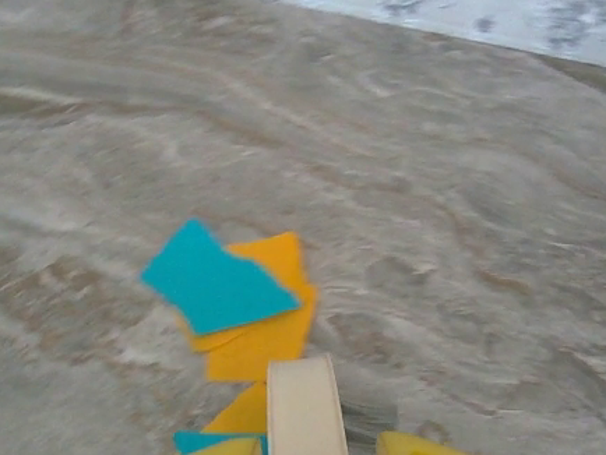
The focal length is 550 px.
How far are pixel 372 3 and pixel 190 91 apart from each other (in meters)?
0.14

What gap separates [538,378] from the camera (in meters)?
0.26

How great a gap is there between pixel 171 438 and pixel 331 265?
0.11 m

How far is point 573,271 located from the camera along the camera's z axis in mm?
295

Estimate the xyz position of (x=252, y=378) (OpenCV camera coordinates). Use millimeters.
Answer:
(-22, 66, 235)

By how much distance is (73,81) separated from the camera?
0.30 metres

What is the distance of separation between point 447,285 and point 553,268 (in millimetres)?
66

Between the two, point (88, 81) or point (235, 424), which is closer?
point (235, 424)

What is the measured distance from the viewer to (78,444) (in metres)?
0.21

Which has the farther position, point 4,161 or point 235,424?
point 4,161

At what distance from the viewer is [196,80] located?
316 millimetres

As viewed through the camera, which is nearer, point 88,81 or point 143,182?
point 143,182

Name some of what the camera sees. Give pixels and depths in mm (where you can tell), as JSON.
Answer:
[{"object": "cream strip", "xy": [307, 437]}, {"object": "table", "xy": [534, 270], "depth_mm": 291}]

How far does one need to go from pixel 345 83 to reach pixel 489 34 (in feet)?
0.38

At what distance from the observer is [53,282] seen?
0.24m

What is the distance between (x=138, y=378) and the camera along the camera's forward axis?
0.746 ft

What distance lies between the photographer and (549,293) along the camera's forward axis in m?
0.28

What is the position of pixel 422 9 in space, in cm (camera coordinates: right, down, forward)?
(7.8, -14.3, 36.1)
